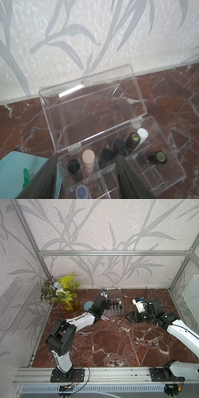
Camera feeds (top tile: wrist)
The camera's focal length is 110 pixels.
Which one is less far from the gripper tips: the pale pink tube at x=88, y=161 or the white tube at x=142, y=136? Answer in a sentence.
When the pale pink tube at x=88, y=161 and the white tube at x=142, y=136 are compared by distance to the fingertips, the closer is the pale pink tube.
